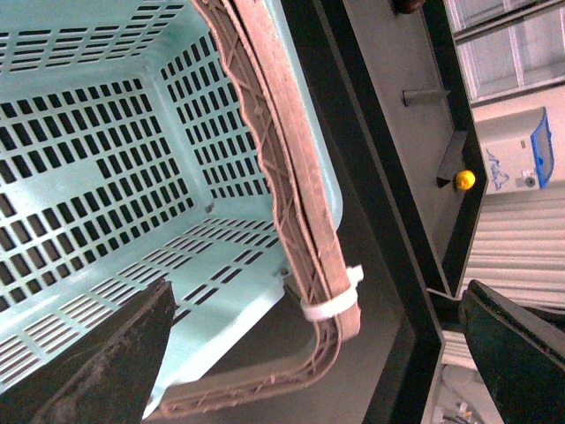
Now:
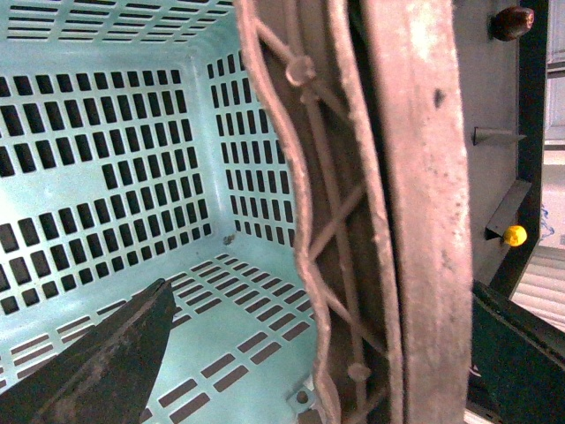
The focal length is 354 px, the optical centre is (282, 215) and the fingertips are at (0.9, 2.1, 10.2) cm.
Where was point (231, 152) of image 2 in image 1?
[195, 134]
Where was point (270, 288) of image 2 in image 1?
[249, 226]
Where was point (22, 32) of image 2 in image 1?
[20, 64]
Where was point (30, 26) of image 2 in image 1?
[26, 58]
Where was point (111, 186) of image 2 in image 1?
[106, 176]
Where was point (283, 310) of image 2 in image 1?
[261, 235]
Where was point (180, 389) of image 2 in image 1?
[197, 290]
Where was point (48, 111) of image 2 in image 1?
[47, 124]
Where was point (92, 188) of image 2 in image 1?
[92, 179]
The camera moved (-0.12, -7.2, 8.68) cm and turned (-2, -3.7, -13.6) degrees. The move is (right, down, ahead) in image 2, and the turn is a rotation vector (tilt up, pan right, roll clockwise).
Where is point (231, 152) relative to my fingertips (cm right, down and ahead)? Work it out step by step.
Match in image 1: (195, 134)
Lens distortion: small
Without the rotation = (195, 134) rotated by (2, 3.7, 13.6) degrees = (241, 107)
Shift in y = 107 - 152 = -45 px
Pixels from centre = 107 - 215 = -108 px
Depth = (focal length · move down - pixels from centre · move ahead) / shift = (354 · (-7.2) - (-108) · 8.68) / (-45) = (-2548.8 - (-937.44)) / (-45) = -1611.36 / (-45) = 35.8 cm
Right of the camera = (x - centre x) · depth / focal length = (231 - 282) · 35.8 / 354 = -5.2 cm
Down from the camera = (y - centre y) · depth / focal length = (152 - 215) · 35.8 / 354 = -6.4 cm
From the fingertips = (right, down, depth) - fingertips = (-5.2, -6.4, 35.8) - (0.9, 2.1, 10.2) = (-6.1, -8.5, 25.6) cm
Between the fingers? no
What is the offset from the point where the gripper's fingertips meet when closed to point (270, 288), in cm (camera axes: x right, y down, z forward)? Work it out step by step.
Match in image 1: (249, 226)
Lens distortion: small
Without the rotation = (249, 226) rotated by (2, 3.7, 13.6) degrees = (272, 208)
Shift in y = 208 - 288 = -80 px
Pixels from centre = 208 - 215 = -7 px
Depth = (focal length · move down - pixels from centre · move ahead) / shift = (354 · (-7.2) - (-7) · 8.68) / (-80) = (-2548.8 - (-60.76)) / (-80) = -2488.04 / (-80) = 31.1 cm
Right of the camera = (x - centre x) · depth / focal length = (270 - 282) · 31.1 / 354 = -1.1 cm
Down from the camera = (y - centre y) · depth / focal length = (288 - 215) · 31.1 / 354 = 6.4 cm
From the fingertips = (right, down, depth) - fingertips = (-1.1, 6.4, 31.1) - (0.9, 2.1, 10.2) = (-2.0, 4.3, 20.9) cm
Between the fingers? no
